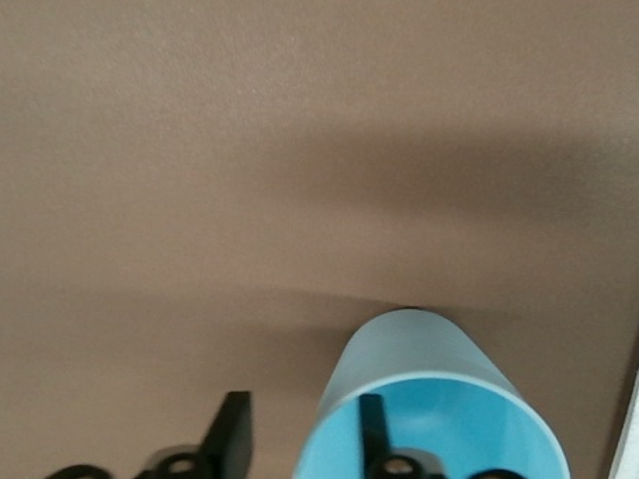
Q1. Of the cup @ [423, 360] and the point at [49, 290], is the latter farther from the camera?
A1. yes

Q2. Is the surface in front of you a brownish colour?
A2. Yes, the surface is a plain brownish colour.

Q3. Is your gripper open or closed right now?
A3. My gripper is open, with a clear gap between its two black fingers.

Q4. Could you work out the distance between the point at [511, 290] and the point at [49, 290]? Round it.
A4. Roughly 19 cm.

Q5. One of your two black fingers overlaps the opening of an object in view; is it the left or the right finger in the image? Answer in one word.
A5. Right

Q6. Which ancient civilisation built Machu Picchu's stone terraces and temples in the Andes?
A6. The Inca civilisation built Machu Picchu in the fifteenth century.

